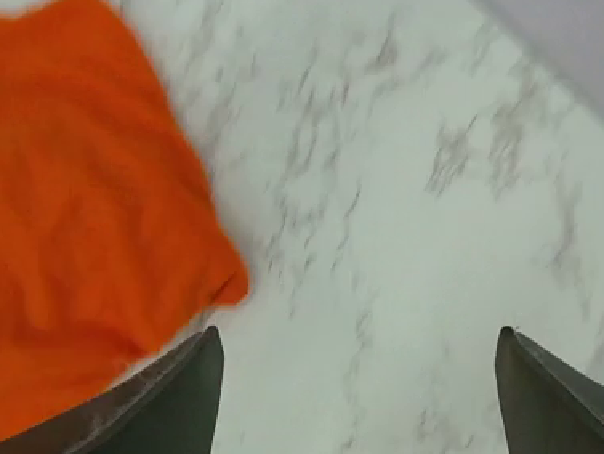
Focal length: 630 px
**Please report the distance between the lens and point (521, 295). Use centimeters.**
41.1 centimeters

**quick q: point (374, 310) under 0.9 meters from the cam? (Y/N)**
Y

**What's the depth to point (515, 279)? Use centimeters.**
41.3 centimeters

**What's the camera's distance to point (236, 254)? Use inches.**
13.9 inches

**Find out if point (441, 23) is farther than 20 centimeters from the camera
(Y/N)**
Y

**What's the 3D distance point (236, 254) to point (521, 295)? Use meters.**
0.196 meters

